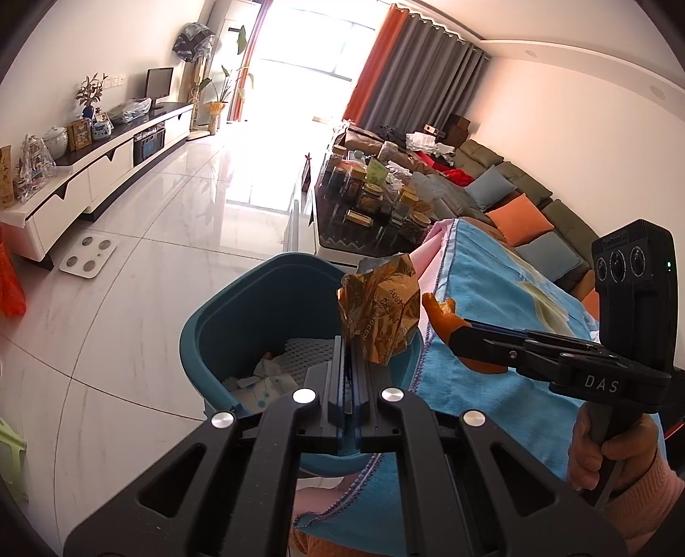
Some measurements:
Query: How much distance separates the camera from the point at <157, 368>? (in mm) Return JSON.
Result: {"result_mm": 642}
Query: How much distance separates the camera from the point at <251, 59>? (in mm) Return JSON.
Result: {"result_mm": 2194}
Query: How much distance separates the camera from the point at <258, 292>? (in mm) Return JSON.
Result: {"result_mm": 258}
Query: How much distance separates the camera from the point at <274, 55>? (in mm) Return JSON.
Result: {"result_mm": 2395}
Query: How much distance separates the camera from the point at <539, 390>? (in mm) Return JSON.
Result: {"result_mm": 180}
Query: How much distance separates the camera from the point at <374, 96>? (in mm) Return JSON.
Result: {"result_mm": 2767}
